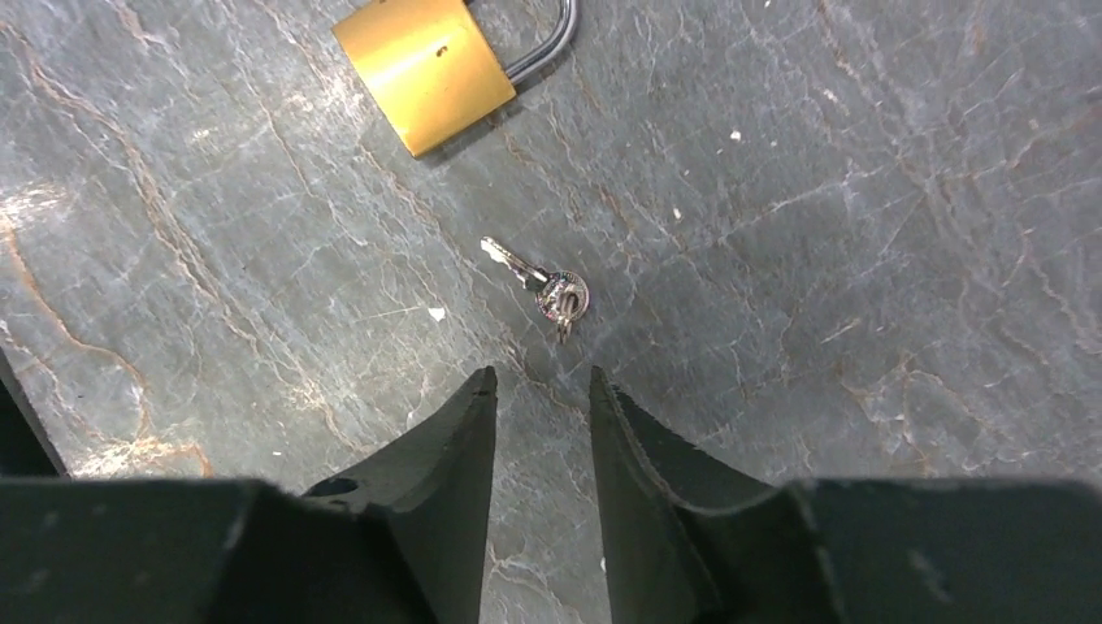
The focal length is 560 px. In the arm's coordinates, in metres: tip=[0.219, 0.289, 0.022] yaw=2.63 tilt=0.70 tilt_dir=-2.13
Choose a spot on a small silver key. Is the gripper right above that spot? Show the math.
Small silver key: at (560, 289)
Going straight down, the gripper lands at: (542, 362)
Gap right in the picture ≈ 0.005 m
Gap up in the picture ≈ 0.021 m
Picture right, in the arm's axes = (cos(yaw), sin(yaw)) = (cos(2.63), sin(2.63)) = (-0.872, 0.490)
Picture up, in the arm's axes = (-sin(yaw), cos(yaw)) = (-0.490, -0.872)
Move = gap right × picture right + gap up × picture up = 0.005 × (-0.872, 0.490) + 0.021 × (-0.490, -0.872) = (-0.015, -0.016) m
New position = tip + move = (0.219, 0.289) + (-0.015, -0.016) = (0.204, 0.273) m
Length of the move = √((-0.015)² + (-0.016)²) = 0.022 m
Lined up (within 0.02 m)? 0.022 ≥ 0.02, so no
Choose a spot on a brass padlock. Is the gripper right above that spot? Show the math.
Brass padlock: at (438, 81)
Going straight down, the gripper lands at: (542, 362)
Gap right in the picture ≈ -0.025 m
Gap up in the picture ≈ 0.075 m
Picture right, in the arm's axes = (cos(yaw), sin(yaw)) = (cos(2.63), sin(2.63)) = (-0.872, 0.490)
Picture up, in the arm's axes = (-sin(yaw), cos(yaw)) = (-0.490, -0.872)
Move = gap right × picture right + gap up × picture up = -0.025 × (-0.872, 0.490) + 0.075 × (-0.490, -0.872) = (-0.015, -0.078) m
New position = tip + move = (0.219, 0.289) + (-0.015, -0.078) = (0.204, 0.211) m
Length of the move = √((-0.015)² + (-0.078)²) = 0.079 m
Lined up (within 0.02 m)? 0.079 ≥ 0.02, so no
